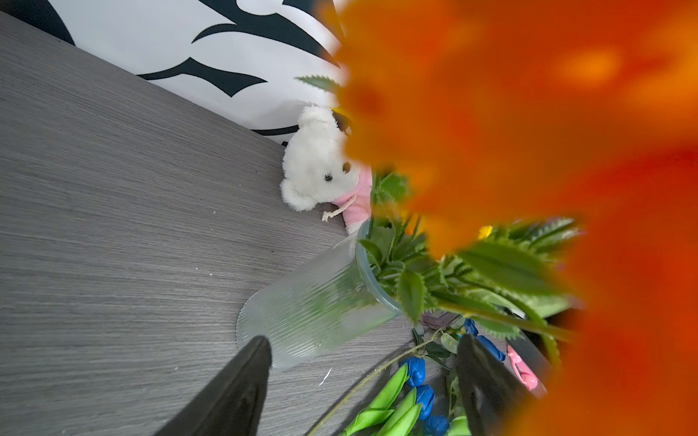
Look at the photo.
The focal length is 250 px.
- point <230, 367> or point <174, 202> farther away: point <174, 202>
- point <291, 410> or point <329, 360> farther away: point <329, 360>
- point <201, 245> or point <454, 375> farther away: point <454, 375>
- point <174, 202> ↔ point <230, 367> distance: 27.5 cm
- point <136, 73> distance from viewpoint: 34.0 cm
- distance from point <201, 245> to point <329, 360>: 20.2 cm
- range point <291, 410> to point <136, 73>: 44.0 cm
